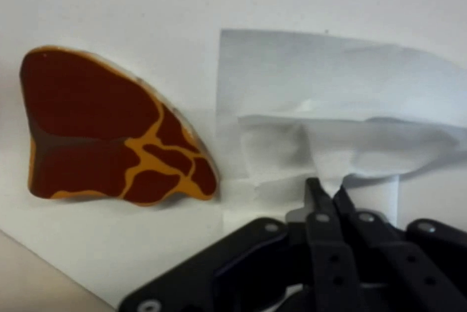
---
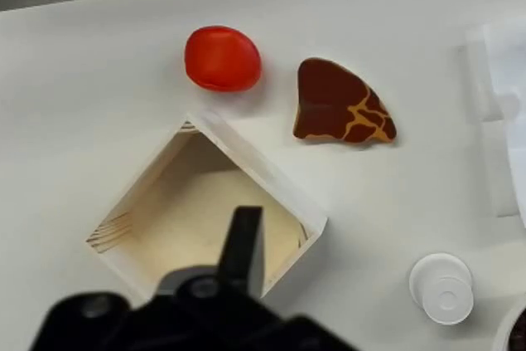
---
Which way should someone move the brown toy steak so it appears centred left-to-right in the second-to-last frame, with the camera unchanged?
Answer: Right.
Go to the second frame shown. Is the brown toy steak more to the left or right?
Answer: Right.
